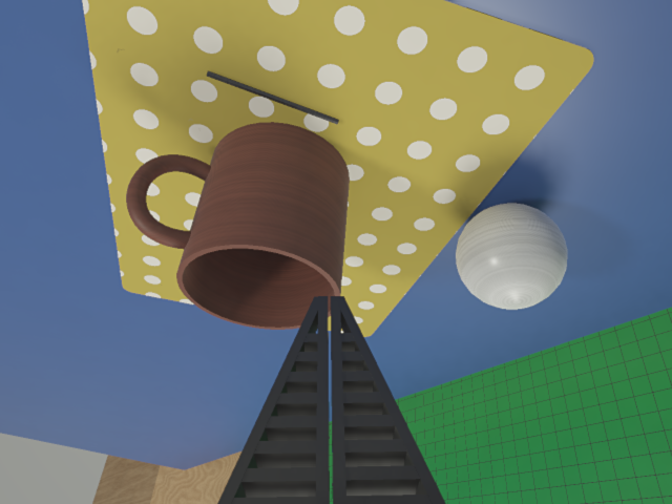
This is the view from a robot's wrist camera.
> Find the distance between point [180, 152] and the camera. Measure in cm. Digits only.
30.7
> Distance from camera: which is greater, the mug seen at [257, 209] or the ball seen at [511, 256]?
ball
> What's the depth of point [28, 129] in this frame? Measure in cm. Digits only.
30.2
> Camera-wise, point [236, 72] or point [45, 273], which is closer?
point [236, 72]
